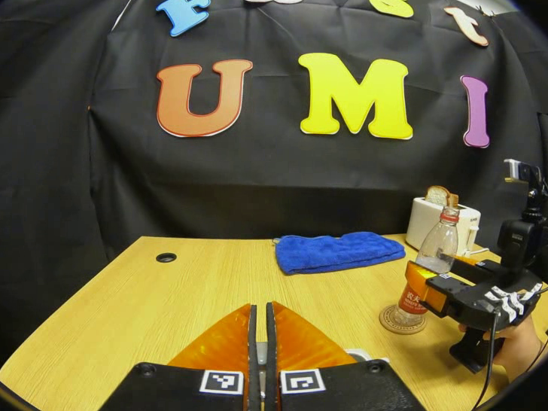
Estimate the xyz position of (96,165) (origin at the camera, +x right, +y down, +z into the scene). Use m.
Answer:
(-0.570, -0.149, 0.615)

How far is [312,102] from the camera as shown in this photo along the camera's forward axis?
61.6cm

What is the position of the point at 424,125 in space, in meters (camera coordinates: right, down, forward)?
(0.465, -0.278, 0.595)

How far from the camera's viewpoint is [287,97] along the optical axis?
622 millimetres

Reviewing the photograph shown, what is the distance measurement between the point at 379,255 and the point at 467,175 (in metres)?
0.477

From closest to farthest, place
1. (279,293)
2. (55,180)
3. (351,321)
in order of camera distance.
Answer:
(351,321) < (279,293) < (55,180)

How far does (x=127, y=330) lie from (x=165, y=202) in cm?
46.7

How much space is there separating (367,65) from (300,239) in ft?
2.043

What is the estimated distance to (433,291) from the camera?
0.227 m

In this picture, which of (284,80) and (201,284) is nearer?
(201,284)

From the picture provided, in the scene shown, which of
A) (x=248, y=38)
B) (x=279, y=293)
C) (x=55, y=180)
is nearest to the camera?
(x=279, y=293)

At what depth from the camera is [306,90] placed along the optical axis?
0.613m

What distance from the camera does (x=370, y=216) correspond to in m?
0.675

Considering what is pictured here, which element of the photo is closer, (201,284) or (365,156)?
(201,284)

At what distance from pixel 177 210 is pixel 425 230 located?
71.3cm

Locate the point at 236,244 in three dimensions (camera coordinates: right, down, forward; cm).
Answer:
(-10.4, 12.4, 66.0)

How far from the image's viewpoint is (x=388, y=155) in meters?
0.628

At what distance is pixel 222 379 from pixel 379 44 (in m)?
0.904

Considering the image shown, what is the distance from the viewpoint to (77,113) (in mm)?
526

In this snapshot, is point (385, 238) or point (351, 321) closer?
point (351, 321)

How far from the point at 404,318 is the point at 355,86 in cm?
66.1

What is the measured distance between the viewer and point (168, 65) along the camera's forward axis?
1.997ft

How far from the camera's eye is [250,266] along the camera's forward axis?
1.738ft
